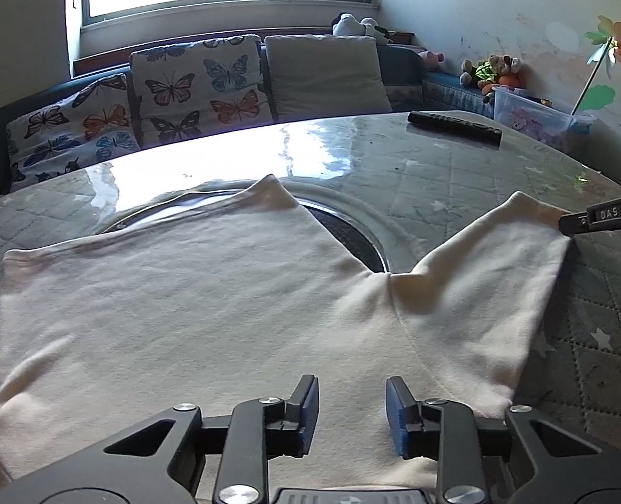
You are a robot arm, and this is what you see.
**Question:** Not the pixel distance, the real one: how far is the spot at <509, 277> from the spot at <508, 192>?
[A] 19.1 cm
[B] 12.4 cm
[C] 8.0 cm
**Answer:** A

**Question:** depth check: the spot at <153, 130> vs the spot at <509, 277>, which is farther
[A] the spot at <153, 130>
[B] the spot at <509, 277>
**Answer:** A

**Question:** How far back from the lens is the spot at <508, 192>?
[A] 40.9 cm
[B] 217.8 cm
[C] 124.7 cm
[D] 71.4 cm
**Answer:** A

**Question:** Compare the depth of the spot at <543, 152> and the spot at <347, 435>; which is closer to the camera?
[A] the spot at <543, 152>
[B] the spot at <347, 435>
**Answer:** B

**Question:** which one closer to camera, the spot at <591, 209> or the spot at <70, 390>?
[A] the spot at <591, 209>
[B] the spot at <70, 390>
**Answer:** B

**Question:** What distance is there between the spot at <347, 435> and the spot at <591, 209>?
[A] 16.9 cm
[B] 8.0 cm
[C] 11.6 cm
[D] 24.7 cm
**Answer:** D

**Question:** distance from the spot at <153, 130> to the spot at <70, 390>?
[A] 267.3 cm
[B] 158.6 cm
[C] 94.2 cm
**Answer:** B

